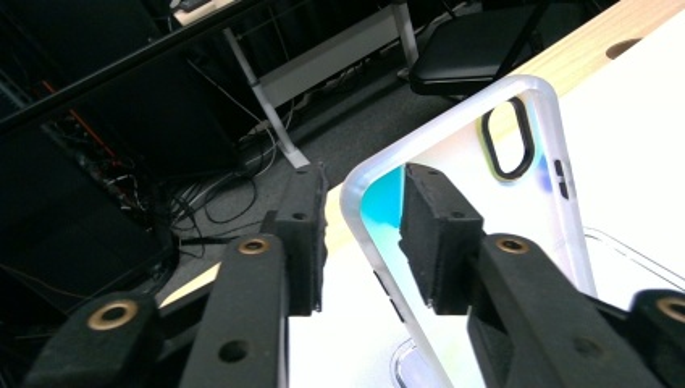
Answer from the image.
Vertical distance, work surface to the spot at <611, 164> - 0.0 cm
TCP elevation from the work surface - 13.0 cm
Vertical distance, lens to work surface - 20.6 cm
